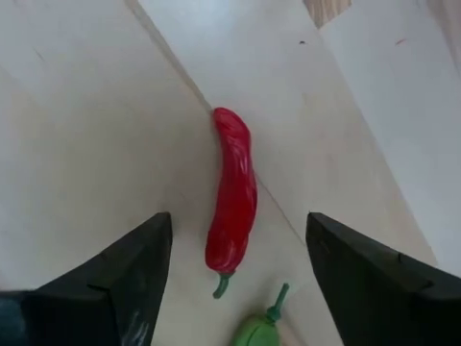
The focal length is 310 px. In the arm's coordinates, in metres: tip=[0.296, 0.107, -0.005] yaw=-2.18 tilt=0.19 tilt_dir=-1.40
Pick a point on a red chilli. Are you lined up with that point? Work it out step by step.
Red chilli: pixel (236, 201)
Going straight down, the gripper lands at: (240, 227)
Gap right in the image ≈ -0.003 m
Gap up in the image ≈ 0.013 m
Image right, in the arm's axes = (cos(yaw), sin(yaw)) = (cos(-2.18), sin(-2.18)) = (-0.572, -0.820)
Image up, in the arm's axes = (-sin(yaw), cos(yaw)) = (0.820, -0.572)
Move = gap right × image right + gap up × image up = -0.003 × (-0.572, -0.820) + 0.013 × (0.820, -0.572) = (0.012, -0.005) m
Target = tip + move = (0.296, 0.107) + (0.012, -0.005) = (0.308, 0.102) m
Length of the move = √(0.012² + (-0.005)²) = 0.013 m
Lined up (within 0.02 m)? 0.013 < 0.02, so yes
